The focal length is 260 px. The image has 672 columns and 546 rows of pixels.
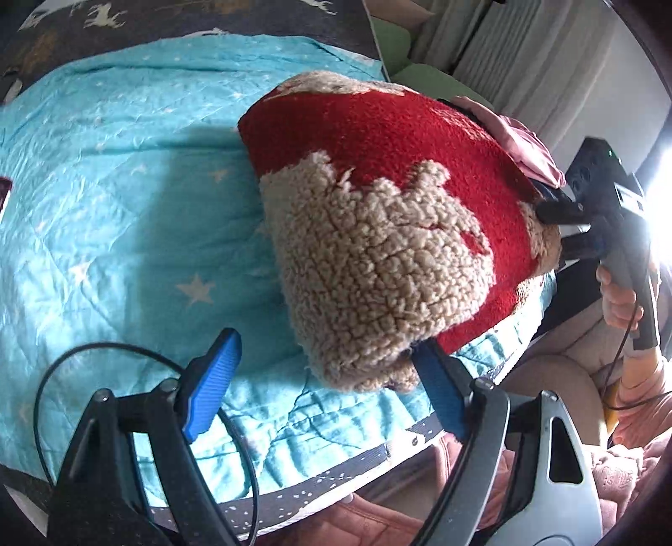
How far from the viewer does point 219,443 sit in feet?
0.381

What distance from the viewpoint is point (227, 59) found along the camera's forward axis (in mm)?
587

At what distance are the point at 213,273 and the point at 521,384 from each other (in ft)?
2.155

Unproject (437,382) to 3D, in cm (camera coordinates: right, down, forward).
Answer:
(4.2, 4.4, 8.5)

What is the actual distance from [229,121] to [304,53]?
764mm

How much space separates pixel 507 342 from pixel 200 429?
27.6 cm

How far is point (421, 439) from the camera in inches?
6.02

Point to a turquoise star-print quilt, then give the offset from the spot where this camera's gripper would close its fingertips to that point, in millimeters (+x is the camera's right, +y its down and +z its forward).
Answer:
(126,176), offset (-216, -134, 75)

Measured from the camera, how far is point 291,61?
0.709 metres

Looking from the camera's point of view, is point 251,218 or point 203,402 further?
point 251,218

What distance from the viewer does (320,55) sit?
2.554 ft

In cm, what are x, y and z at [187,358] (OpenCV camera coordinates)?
(-8.7, 5.7, 13.9)

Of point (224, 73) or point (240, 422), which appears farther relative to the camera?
point (224, 73)

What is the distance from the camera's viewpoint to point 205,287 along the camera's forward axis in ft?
0.562

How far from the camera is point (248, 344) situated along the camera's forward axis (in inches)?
6.21

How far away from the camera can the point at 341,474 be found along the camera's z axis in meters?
0.127

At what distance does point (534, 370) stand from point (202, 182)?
29.34 inches

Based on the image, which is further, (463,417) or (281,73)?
(281,73)
